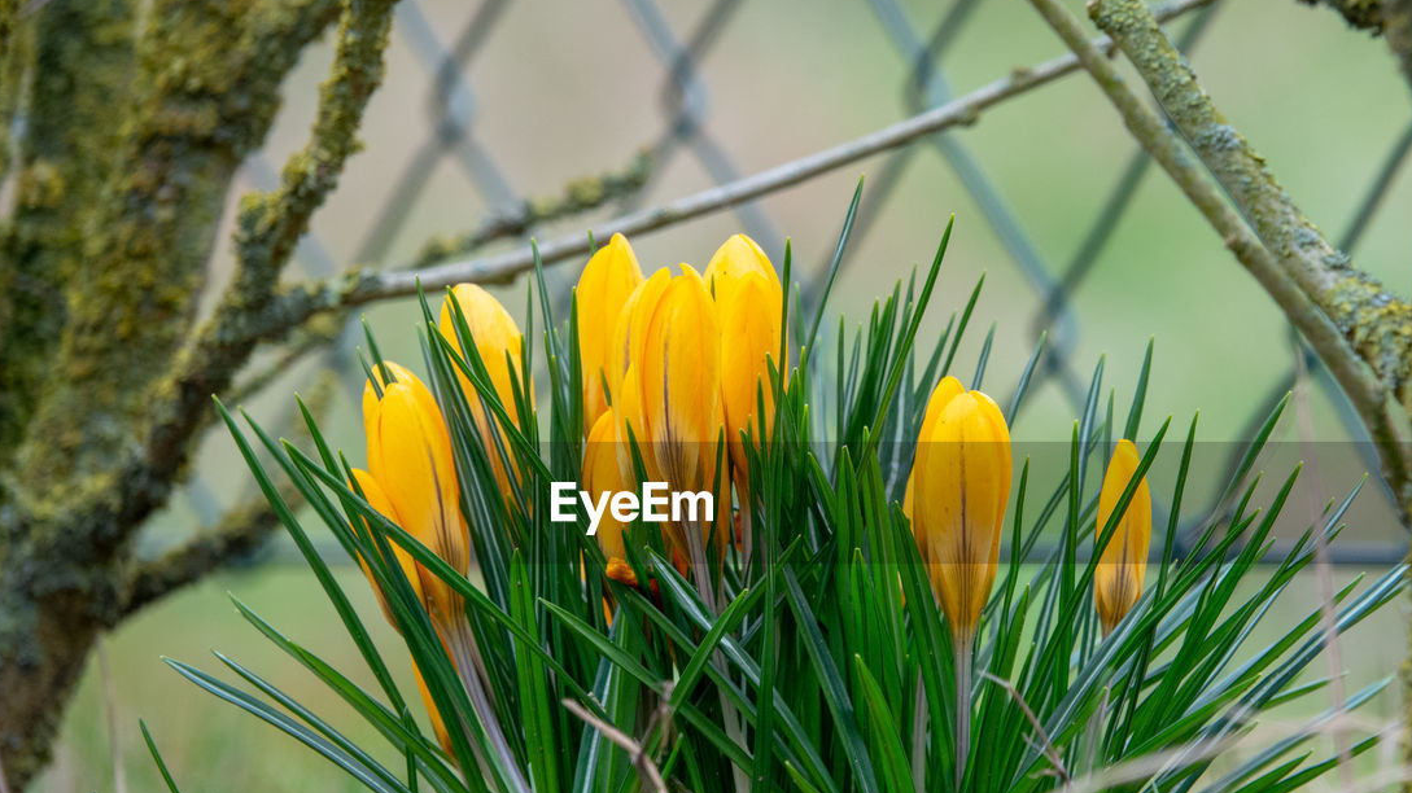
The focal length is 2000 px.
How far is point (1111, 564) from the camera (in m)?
0.312
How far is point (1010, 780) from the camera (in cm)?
29.9
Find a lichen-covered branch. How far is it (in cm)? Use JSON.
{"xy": [704, 201], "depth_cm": 38.7}
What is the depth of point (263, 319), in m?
0.377
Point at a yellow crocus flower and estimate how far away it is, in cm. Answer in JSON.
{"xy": [962, 521], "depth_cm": 28.8}
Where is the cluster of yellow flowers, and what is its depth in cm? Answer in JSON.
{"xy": [699, 433], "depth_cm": 29.6}
